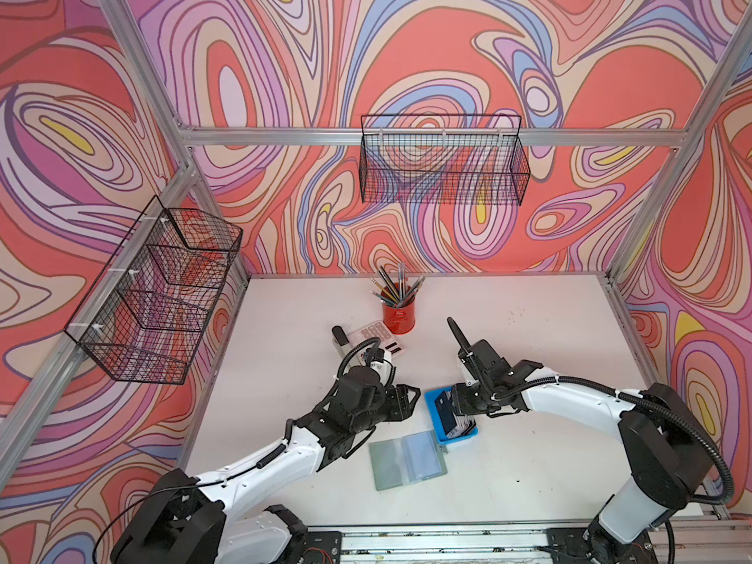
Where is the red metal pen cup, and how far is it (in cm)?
(398, 321), 104.4 cm
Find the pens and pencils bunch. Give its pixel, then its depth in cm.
(398, 295), 106.4 cm
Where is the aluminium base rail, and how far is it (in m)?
(453, 548), 0.761 m
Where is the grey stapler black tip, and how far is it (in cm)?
(336, 331), 103.7 cm
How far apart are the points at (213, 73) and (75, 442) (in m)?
0.768
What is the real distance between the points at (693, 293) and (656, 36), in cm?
56.4
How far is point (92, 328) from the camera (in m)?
0.630
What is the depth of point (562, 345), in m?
1.065
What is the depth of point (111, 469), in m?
0.716
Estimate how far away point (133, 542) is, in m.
0.427
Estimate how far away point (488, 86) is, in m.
0.879
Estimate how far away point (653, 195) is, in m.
1.054
